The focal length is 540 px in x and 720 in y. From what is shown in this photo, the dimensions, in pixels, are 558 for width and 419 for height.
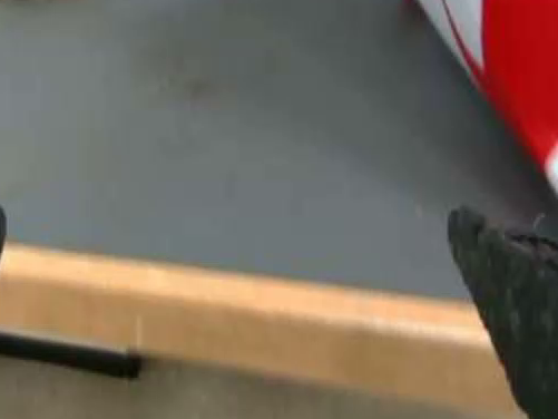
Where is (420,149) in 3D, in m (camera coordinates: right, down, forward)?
(0.066, -0.021, 0.275)

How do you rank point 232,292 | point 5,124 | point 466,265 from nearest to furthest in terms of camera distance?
point 466,265 < point 232,292 < point 5,124

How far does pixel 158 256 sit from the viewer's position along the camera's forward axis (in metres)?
0.216

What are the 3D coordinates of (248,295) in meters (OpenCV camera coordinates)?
(-0.012, 0.025, 0.207)

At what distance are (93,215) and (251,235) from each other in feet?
0.235

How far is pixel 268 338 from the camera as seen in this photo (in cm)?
21.1

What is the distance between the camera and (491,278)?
12.0cm

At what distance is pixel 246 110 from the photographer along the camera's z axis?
300 millimetres

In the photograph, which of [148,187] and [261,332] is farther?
[148,187]

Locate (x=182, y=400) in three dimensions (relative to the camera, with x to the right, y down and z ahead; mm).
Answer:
(-213, 315, 1169)

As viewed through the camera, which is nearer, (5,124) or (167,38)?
(5,124)

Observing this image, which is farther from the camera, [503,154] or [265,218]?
[503,154]

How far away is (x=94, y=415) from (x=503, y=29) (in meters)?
1.097

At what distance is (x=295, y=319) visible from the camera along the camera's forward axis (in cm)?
20.6

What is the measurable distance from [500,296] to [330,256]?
0.104 metres

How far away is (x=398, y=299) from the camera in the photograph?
0.673ft

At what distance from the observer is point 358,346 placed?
0.680 feet

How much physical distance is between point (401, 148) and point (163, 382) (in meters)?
1.025

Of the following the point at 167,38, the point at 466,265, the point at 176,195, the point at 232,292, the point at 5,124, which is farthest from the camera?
the point at 167,38

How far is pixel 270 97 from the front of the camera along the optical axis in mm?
313

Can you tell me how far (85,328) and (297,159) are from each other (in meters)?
0.116

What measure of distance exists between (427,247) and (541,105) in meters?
0.054

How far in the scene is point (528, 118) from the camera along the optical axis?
0.710ft
